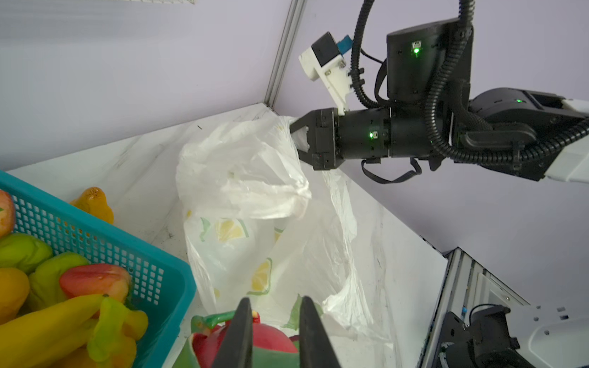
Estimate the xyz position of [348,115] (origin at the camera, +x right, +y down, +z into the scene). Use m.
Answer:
(0.063, -0.077, 0.288)

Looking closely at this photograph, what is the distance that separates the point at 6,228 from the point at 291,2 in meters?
0.76

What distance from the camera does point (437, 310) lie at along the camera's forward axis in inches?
21.55

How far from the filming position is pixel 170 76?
1.757 ft

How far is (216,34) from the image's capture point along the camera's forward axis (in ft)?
1.83

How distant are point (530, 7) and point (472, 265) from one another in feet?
1.78

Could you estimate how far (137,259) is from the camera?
296 millimetres

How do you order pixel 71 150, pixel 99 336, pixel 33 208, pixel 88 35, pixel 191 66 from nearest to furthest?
pixel 99 336, pixel 33 208, pixel 88 35, pixel 71 150, pixel 191 66

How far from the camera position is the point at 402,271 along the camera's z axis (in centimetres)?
57.1

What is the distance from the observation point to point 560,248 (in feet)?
1.87

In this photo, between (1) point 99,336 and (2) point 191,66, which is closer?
(1) point 99,336

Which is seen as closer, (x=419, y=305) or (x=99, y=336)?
(x=99, y=336)

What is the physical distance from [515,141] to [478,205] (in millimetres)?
484

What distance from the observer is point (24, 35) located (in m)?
0.32

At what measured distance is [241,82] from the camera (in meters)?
0.72

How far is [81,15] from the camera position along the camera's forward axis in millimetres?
355

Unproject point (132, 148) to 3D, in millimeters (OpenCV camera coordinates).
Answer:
(-363, -75, 508)

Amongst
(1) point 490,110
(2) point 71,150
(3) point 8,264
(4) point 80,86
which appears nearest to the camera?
(1) point 490,110

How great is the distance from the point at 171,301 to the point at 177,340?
0.06 m

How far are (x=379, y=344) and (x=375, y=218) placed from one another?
284 millimetres

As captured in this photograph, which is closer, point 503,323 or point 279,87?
point 503,323

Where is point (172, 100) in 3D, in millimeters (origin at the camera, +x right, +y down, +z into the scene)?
(-310, -198, 578)

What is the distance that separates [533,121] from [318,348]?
10.67 inches
